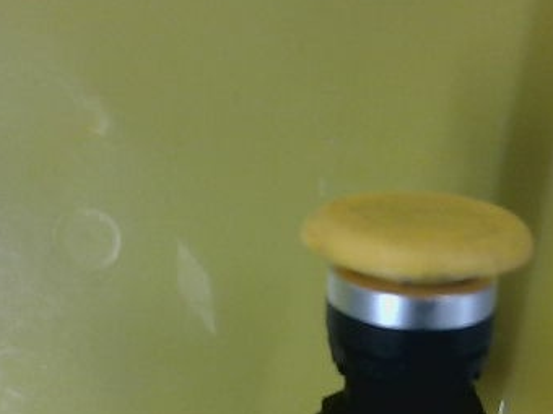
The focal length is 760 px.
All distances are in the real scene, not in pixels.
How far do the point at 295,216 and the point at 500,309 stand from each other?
5.7cm

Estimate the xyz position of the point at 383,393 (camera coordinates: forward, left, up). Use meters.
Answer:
(0.135, -0.019, -0.034)

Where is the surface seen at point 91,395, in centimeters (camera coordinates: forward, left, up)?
(19.7, 4.8, -4.9)

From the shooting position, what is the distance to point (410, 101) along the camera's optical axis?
18.1 centimetres

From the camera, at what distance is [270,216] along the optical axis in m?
0.187

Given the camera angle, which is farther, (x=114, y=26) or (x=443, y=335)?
(x=114, y=26)

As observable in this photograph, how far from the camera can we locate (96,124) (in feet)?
0.607

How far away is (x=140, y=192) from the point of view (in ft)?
0.615

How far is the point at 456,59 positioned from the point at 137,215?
0.279 feet

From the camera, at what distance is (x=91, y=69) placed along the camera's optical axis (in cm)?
18.3

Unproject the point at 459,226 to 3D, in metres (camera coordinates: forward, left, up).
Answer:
(0.137, -0.034, -0.004)

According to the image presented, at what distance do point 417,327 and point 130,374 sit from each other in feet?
0.307

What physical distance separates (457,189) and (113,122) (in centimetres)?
8.4

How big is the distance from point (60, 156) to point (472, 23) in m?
0.102

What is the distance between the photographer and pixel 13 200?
0.189m

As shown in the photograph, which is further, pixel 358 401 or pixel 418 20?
pixel 418 20

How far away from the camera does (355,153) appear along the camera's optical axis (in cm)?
18.3

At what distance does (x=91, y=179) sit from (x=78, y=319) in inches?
1.41

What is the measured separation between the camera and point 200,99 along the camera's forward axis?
0.600 feet

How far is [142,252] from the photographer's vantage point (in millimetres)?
190
